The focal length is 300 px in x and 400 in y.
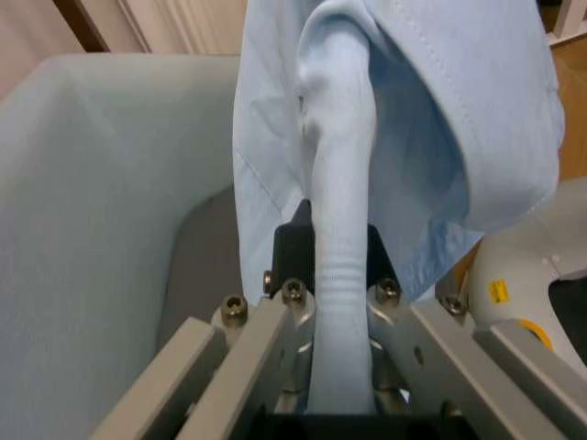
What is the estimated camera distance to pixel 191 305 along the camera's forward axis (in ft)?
2.130

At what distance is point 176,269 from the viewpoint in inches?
27.99

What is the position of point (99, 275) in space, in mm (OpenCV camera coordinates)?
(-358, 76, 555)

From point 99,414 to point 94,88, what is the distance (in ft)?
1.487

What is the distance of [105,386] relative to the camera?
0.528 meters

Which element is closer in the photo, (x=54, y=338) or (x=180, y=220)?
(x=54, y=338)

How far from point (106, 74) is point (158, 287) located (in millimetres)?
354

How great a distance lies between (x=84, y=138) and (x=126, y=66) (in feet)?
0.436

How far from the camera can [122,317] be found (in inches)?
23.08

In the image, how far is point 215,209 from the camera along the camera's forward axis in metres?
0.739

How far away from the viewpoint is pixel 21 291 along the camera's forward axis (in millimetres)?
434

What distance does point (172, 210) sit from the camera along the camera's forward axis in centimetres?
74.3

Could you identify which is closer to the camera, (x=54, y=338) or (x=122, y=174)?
(x=54, y=338)

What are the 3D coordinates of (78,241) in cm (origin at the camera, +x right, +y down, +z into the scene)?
(-37.9, 2.7, 52.8)

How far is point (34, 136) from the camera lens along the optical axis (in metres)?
0.498

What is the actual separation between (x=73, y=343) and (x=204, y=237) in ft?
0.982

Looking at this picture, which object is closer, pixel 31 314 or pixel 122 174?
pixel 31 314

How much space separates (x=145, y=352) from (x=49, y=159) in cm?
32.9

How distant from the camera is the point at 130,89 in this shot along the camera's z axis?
23.01 inches

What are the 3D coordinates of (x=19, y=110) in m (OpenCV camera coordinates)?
(-0.462, -0.142, 0.505)

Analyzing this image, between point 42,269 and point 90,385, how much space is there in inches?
6.49
